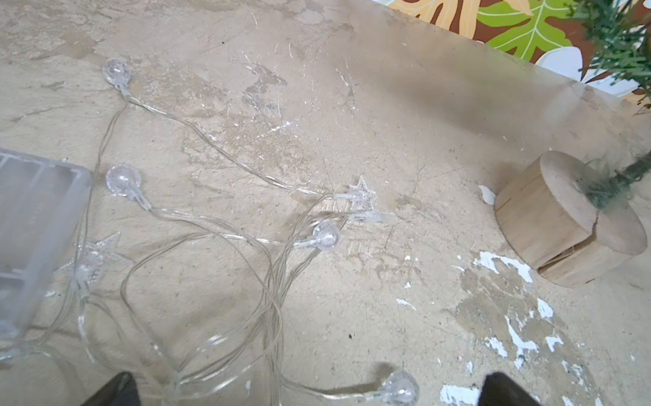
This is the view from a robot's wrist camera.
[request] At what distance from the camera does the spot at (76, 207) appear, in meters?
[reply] That's 0.175 meters.
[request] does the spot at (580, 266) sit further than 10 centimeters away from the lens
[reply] yes
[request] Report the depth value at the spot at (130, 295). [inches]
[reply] About 6.4 inches.
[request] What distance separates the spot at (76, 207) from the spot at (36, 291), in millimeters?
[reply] About 43 millimeters apart.
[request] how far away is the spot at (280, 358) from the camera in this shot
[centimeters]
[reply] Roughly 17.3 centimeters.
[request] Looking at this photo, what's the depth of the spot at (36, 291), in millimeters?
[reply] Roughly 149 millimeters.
